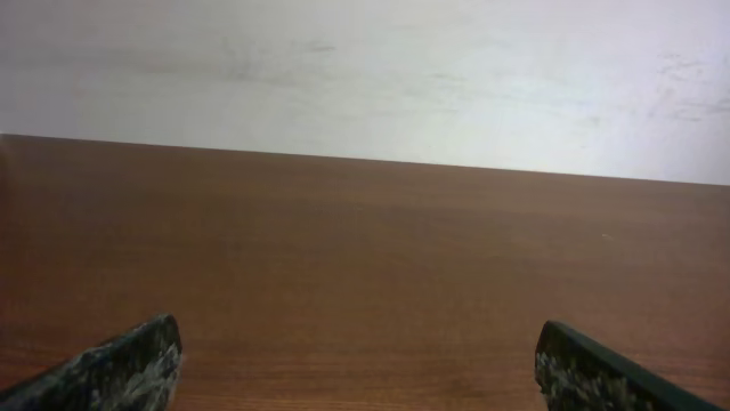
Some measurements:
How far do you reckon point (291, 325) is from point (329, 339) in centimetres? Round it.
3
How long would a straight line from point (463, 188) to point (388, 91) be in centimetres? Round it.
19
Give me the range from the camera to point (71, 267). Answer in centimetres. Round it.
35
How far is point (577, 250) from point (71, 267) in centimetres? Round it.
55
Depth comparison between point (315, 280) and point (329, 339): which is farther?
point (315, 280)
Depth reading at point (291, 325) in centimetres? Round it.
31
